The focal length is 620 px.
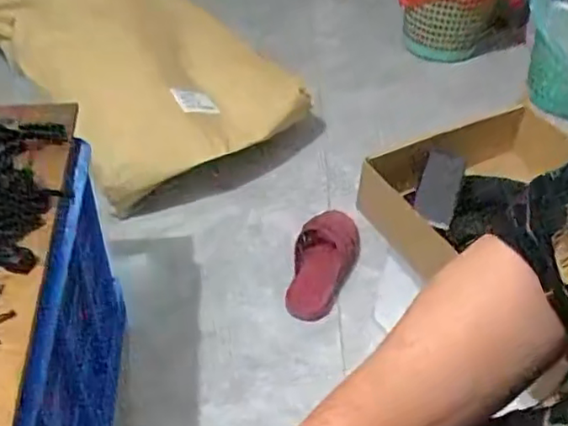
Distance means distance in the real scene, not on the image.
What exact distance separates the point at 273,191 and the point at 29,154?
50.6 centimetres

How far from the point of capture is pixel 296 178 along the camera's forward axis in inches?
43.89

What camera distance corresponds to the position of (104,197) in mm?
1000

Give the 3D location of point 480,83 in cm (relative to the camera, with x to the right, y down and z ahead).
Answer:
(46.8, -30.8, 148.2)

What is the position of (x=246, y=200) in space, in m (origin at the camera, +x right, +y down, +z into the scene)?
(-0.064, -0.021, 1.053)

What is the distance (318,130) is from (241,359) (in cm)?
50.1

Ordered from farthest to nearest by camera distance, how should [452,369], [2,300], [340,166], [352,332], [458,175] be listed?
[340,166] → [352,332] → [458,175] → [2,300] → [452,369]

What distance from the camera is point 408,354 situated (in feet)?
1.050

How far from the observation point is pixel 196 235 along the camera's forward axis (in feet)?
3.332

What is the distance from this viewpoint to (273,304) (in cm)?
92.9

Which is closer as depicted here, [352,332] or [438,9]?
[352,332]

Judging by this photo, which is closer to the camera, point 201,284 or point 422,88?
point 201,284

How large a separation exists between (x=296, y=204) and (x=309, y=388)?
1.150 feet

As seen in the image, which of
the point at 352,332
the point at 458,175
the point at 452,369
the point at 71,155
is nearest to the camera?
the point at 452,369

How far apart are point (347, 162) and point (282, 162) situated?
133 mm

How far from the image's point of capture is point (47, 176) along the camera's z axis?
0.640 meters

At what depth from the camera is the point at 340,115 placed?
131.7cm

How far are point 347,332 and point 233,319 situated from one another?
0.551ft

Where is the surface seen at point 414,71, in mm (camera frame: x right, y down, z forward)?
(282, -304, 1339)

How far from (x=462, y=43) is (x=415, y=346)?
1174 millimetres

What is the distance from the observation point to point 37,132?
0.670 meters

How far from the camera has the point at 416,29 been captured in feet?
4.012

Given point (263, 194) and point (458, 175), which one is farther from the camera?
point (263, 194)
